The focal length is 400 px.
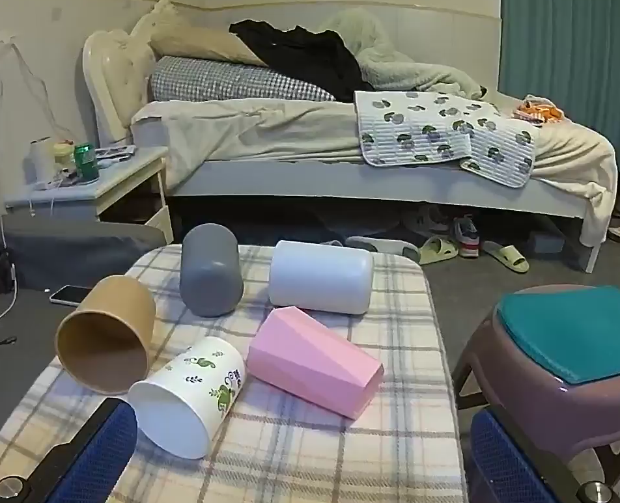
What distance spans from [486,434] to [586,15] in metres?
3.523

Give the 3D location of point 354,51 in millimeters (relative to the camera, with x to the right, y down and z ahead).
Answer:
(224, -1010, 1841)

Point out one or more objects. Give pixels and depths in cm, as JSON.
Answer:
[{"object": "brown cup", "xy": [107, 336], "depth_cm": 37.7}, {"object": "teal seat", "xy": [576, 365], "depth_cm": 40.1}, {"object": "pink faceted cup", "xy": [316, 362], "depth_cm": 29.4}, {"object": "white leaf-print cup", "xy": [189, 394], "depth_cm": 24.7}, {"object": "grey cup", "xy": [210, 271], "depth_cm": 40.3}, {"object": "plain white cup", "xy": [322, 277], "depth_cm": 40.5}]

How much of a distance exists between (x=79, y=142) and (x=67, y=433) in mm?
1447

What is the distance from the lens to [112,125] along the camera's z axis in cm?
142.9

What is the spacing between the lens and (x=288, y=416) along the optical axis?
30.7 centimetres

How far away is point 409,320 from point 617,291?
43.5 cm

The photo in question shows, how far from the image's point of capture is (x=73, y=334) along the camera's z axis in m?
0.318

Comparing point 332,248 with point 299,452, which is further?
point 332,248

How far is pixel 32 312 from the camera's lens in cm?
75.3

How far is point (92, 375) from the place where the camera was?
0.325 meters

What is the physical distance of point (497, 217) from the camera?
1.767 m

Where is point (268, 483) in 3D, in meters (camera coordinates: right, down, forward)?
(-0.029, 0.163, 0.249)

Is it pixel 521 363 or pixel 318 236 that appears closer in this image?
pixel 521 363

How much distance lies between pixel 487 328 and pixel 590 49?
10.321 ft

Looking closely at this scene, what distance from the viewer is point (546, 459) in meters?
0.068

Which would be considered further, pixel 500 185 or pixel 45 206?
pixel 500 185

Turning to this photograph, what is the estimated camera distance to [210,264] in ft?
1.330
